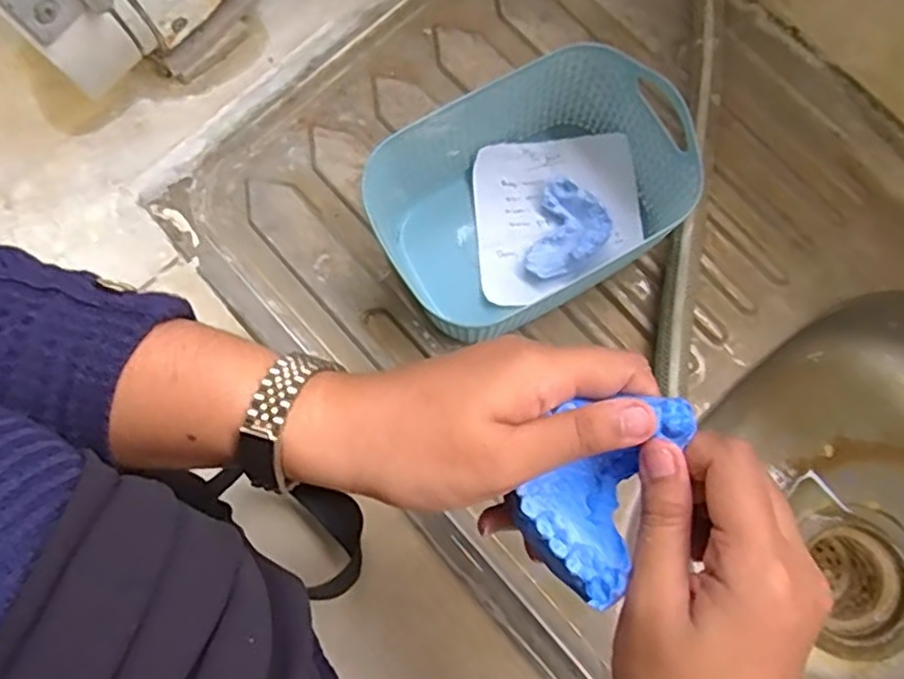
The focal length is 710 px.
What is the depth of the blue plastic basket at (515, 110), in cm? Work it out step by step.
Opposite edges: (391, 264), (685, 101)
Actual size ≈ 19.6 cm
Size in pixels = √((685 − 391)² + (264 − 101)²) = 336 px
Distance = focal length × actual size ÷ size in pixels = 710 × 19.6 ÷ 336 = 41.4 cm
